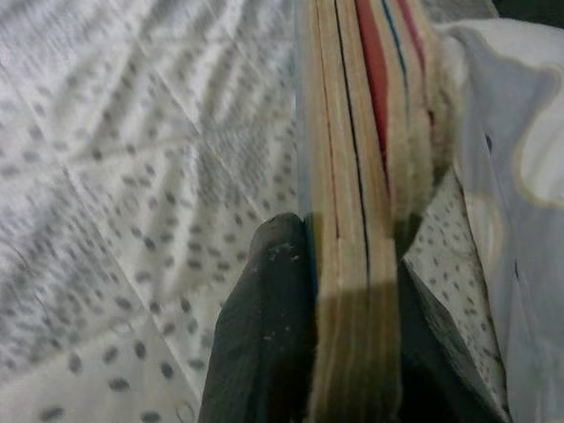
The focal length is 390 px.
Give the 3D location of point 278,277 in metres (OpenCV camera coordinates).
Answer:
(-0.001, 0.011, 0.066)

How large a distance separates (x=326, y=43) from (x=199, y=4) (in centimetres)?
35.4

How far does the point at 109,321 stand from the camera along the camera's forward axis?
0.658 feet

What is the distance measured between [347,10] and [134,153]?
20.9 centimetres

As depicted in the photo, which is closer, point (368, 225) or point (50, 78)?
point (368, 225)

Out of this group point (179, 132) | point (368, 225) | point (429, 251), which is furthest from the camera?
point (429, 251)

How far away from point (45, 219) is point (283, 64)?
0.270m

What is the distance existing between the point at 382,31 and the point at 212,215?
0.202 meters

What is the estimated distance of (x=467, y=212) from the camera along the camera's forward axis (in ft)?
1.370

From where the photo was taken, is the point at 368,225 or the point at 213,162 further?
the point at 213,162

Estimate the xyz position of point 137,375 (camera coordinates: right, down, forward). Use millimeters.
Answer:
(-72, 82, 194)

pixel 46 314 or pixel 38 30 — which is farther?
pixel 38 30

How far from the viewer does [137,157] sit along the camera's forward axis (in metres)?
0.257

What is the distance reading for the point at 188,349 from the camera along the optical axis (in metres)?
0.211

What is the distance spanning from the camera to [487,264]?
0.353 metres

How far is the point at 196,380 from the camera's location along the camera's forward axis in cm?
20.6

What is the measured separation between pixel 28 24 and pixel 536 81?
46.0 centimetres

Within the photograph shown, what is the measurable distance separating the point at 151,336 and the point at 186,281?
36mm

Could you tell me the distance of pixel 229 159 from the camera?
293 mm

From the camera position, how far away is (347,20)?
0.080 meters

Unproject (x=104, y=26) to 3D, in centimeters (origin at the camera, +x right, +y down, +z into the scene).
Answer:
(-13.9, -14.5, 30.4)

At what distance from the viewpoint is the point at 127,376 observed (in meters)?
0.192

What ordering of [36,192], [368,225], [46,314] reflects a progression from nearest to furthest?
[368,225]
[46,314]
[36,192]
